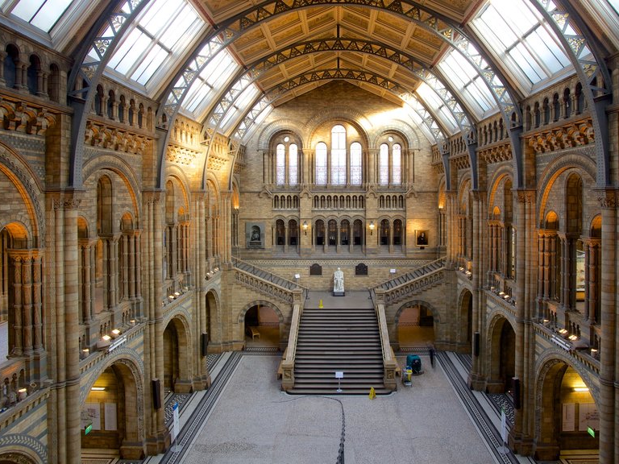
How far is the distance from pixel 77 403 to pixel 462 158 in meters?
23.2

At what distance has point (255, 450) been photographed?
19809mm

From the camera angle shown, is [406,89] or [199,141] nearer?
[199,141]

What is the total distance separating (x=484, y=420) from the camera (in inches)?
866

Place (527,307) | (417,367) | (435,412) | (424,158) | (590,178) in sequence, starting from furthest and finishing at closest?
(424,158) → (417,367) → (435,412) → (527,307) → (590,178)

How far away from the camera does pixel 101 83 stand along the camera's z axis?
1623 cm

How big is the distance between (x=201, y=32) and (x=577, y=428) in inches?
809

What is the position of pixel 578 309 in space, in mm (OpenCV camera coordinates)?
(10095, 2921, 19021)

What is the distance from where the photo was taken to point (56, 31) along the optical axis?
1331 centimetres

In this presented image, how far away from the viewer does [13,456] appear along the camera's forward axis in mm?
12308

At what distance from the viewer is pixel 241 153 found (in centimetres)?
3766

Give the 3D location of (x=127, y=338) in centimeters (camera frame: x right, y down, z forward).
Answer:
(-634, 374, 1857)

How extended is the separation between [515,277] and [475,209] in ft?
18.5

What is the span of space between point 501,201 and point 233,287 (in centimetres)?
1778

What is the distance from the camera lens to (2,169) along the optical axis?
40.4ft

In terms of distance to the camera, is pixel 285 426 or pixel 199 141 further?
pixel 199 141

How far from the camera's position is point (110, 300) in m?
18.1

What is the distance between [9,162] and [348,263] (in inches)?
1105

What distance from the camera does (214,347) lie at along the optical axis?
1271 inches

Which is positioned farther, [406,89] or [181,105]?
[406,89]

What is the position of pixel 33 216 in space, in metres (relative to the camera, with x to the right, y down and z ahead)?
(-6.89, -0.39, 13.39)

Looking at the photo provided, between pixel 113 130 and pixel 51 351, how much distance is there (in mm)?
7152

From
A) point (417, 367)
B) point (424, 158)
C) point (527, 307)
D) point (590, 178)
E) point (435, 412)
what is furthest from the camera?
point (424, 158)
